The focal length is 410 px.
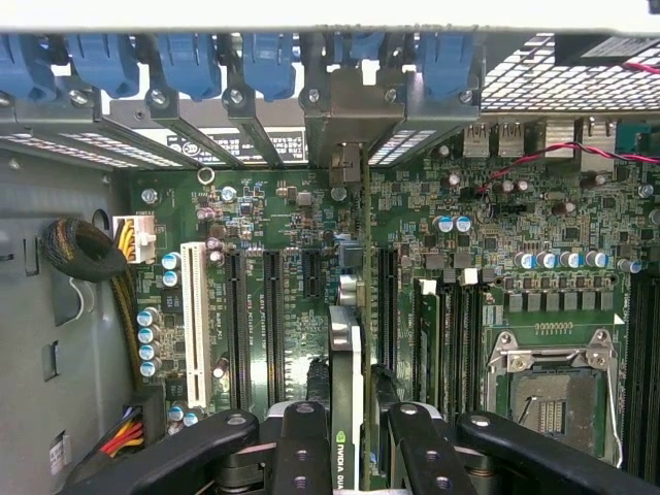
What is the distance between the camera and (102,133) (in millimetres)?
119

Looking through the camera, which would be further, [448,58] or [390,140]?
[390,140]

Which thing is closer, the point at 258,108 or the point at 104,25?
the point at 104,25

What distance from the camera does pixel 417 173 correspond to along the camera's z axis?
218 millimetres

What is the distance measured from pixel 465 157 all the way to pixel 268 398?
16.6cm

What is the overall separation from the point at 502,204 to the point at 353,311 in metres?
0.113

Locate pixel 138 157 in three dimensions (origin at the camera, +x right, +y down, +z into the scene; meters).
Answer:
(-0.080, -0.040, 0.170)

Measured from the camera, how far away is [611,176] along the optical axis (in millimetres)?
223

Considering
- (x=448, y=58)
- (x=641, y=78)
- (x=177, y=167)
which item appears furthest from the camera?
(x=177, y=167)

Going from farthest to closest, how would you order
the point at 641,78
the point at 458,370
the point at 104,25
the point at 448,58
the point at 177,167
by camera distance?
the point at 458,370 > the point at 177,167 > the point at 641,78 > the point at 448,58 > the point at 104,25

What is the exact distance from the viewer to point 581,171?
0.633 ft

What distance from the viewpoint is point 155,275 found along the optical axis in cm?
21.6

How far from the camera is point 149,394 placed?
209mm

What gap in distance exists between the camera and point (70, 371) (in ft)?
0.566

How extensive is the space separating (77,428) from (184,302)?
0.231 ft

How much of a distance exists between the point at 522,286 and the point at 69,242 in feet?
0.721

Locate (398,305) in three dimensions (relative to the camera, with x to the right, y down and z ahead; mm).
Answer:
(38, 29, 223)

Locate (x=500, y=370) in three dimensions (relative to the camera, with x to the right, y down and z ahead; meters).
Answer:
(0.097, 0.067, 0.227)

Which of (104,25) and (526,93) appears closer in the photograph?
(104,25)

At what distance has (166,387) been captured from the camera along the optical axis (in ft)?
0.720

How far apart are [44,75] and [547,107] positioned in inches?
7.24

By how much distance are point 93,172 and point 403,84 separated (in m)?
0.156

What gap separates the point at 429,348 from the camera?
22.3cm
